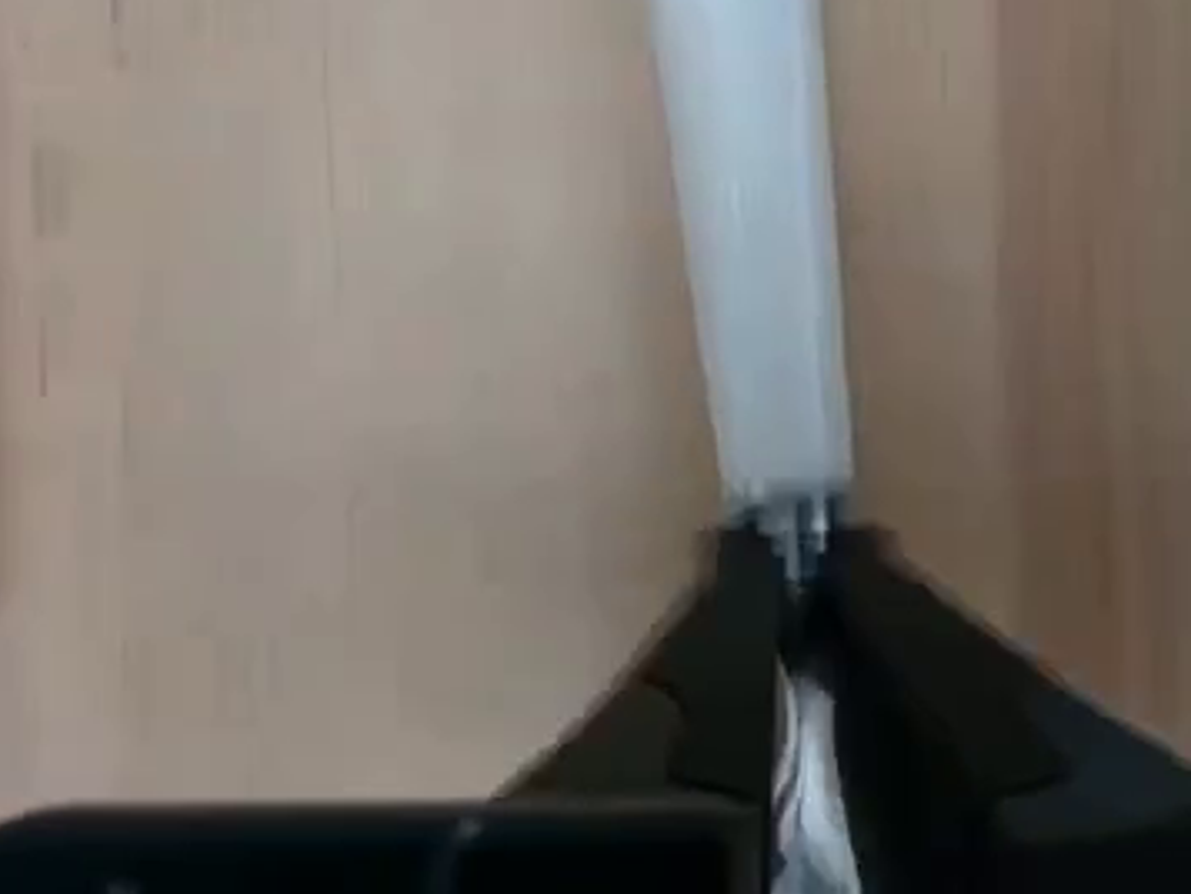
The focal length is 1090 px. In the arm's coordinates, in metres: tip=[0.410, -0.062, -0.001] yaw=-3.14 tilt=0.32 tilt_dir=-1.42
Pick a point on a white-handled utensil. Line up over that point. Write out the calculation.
White-handled utensil: pixel (735, 118)
Going straight down, the gripper lands at: (809, 564)
Error right in the picture ≈ -0.008 m
Error up in the picture ≈ 0.045 m
Picture right, in the arm's axes = (cos(yaw), sin(yaw)) = (cos(-3.14), sin(-3.14)) = (-1.000, -0.002)
Picture up, in the arm's axes = (-sin(yaw), cos(yaw)) = (0.002, -1.000)
Move = error right * picture right + error up * picture up = -0.008 * (-1.000, -0.002) + 0.045 * (0.002, -1.000) = (0.008, -0.045) m
Goal = tip + move = (0.410, -0.062) + (0.008, -0.045) = (0.418, -0.107) m
Length of the move = sqrt(0.008^2 + (-0.045)^2) = 0.046 m
Lined up to begin with (within 0.02 m)? 0.046 >= 0.02, so no
